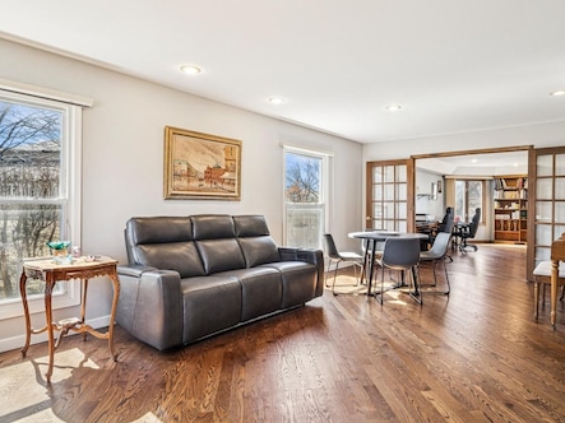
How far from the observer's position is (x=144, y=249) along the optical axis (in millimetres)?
3265

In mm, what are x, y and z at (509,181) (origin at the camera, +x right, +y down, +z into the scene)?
(7330, -962, 11070)

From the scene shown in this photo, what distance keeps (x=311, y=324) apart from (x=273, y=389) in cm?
124

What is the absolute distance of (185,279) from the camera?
3227 millimetres

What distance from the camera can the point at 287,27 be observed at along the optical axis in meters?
2.44

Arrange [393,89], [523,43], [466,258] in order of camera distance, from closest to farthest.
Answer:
[523,43], [393,89], [466,258]

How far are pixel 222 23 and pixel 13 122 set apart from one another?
72.2 inches

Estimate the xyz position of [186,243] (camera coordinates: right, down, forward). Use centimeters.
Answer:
(-94, 32, 359)

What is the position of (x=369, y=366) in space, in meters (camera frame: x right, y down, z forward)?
(0.61, 1.08, 2.46)

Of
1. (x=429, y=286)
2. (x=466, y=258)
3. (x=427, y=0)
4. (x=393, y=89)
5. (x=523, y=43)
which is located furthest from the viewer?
(x=466, y=258)

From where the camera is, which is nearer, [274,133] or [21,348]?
[21,348]

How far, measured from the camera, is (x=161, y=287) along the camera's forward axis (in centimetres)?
266

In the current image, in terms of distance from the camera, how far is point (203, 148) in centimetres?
408

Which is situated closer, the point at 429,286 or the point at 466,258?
the point at 429,286

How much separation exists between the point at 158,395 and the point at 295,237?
3535 millimetres

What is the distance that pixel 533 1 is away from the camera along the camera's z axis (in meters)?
2.04

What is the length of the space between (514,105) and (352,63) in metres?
2.42

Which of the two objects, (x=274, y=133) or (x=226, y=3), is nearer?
(x=226, y=3)

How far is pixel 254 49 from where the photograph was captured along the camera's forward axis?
2.80 metres

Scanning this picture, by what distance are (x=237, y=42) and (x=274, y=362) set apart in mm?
2361

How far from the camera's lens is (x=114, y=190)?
339cm

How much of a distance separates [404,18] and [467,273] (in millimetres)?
4886

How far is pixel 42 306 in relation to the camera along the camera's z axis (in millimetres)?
2971
